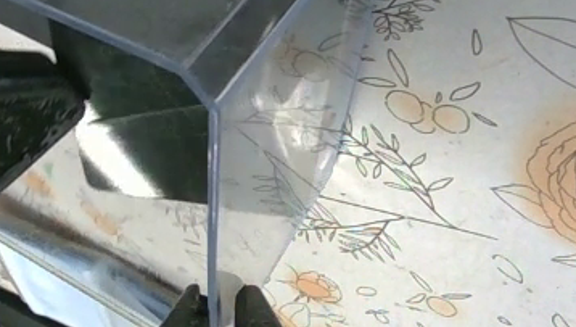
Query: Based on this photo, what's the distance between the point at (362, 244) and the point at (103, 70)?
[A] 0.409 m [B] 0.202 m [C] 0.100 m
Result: [C] 0.100 m
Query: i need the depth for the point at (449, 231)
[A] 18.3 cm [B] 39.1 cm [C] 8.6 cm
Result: [A] 18.3 cm
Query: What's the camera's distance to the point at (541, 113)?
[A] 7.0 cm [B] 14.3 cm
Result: [B] 14.3 cm
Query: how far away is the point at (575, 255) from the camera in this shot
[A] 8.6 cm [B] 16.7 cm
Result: [B] 16.7 cm
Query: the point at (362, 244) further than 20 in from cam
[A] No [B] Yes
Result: [A] No
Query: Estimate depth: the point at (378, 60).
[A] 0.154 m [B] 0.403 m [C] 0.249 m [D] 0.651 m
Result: [A] 0.154 m
